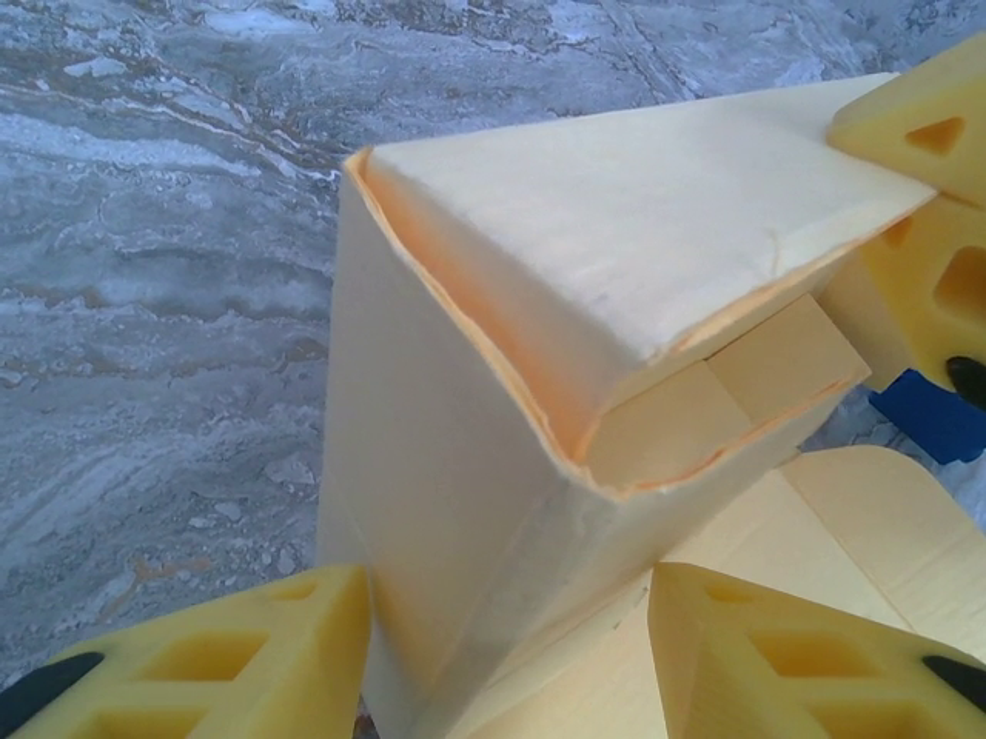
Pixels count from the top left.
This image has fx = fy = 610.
### how much to nudge the hand left or right for the yellow-orange thin cardboard paper box @ x=615, y=233
Report lengths in centimeters.
right: 1.0 centimetres

### State the up/down offset of the yellow-orange thin cardboard paper box @ x=615, y=233 from the gripper's pointing line in the end effector's frame. Report lengths in centimeters.
up: 5.9 centimetres

### Give me the range from the camera to the yellow-orange thin cardboard paper box @ x=615, y=233. Report lengths in centimeters.
about 5.7 centimetres

